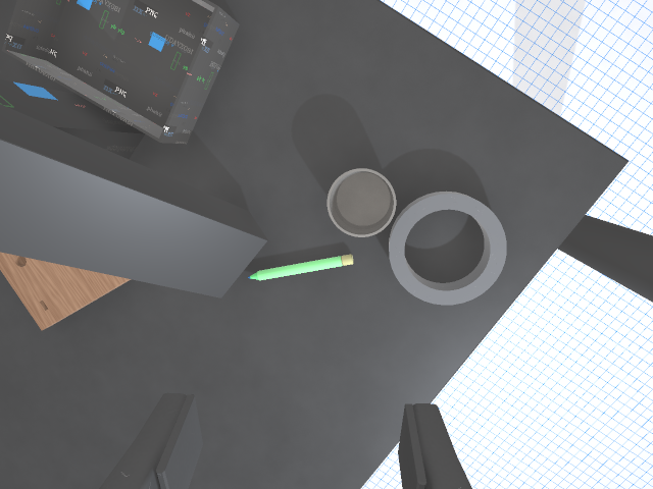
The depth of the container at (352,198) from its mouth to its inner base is 0.033 meters.
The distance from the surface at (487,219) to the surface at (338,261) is 0.142 meters.
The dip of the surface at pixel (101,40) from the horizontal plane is 0°.
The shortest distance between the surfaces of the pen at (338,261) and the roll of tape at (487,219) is 0.036 meters.
